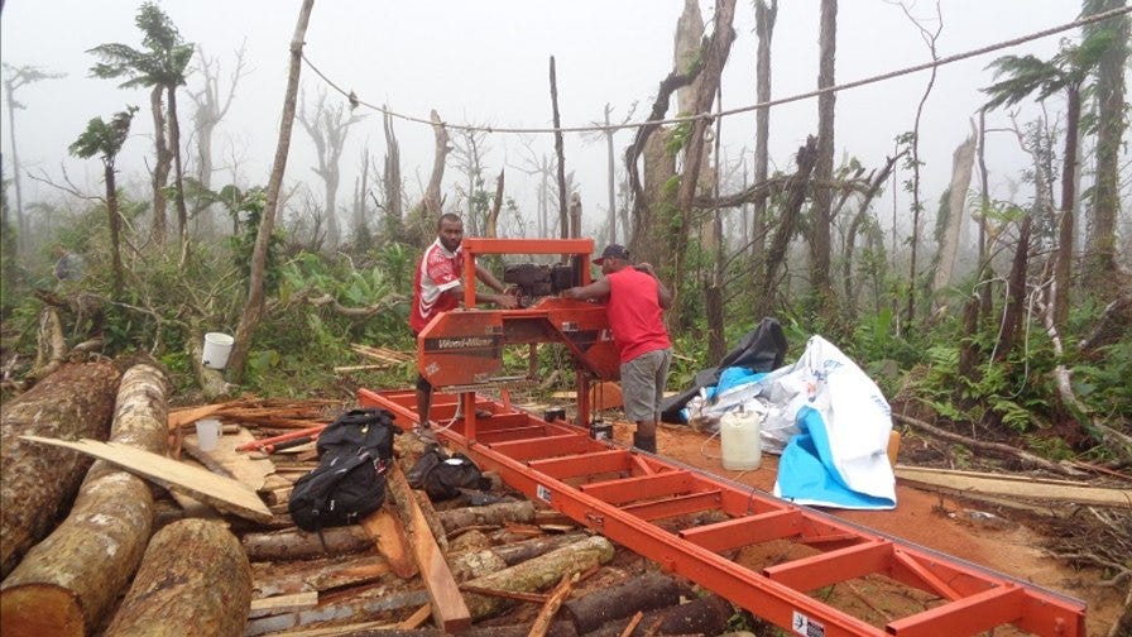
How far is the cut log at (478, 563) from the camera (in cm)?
430.1
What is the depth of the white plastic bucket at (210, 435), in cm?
652.7
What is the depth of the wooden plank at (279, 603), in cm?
383.6
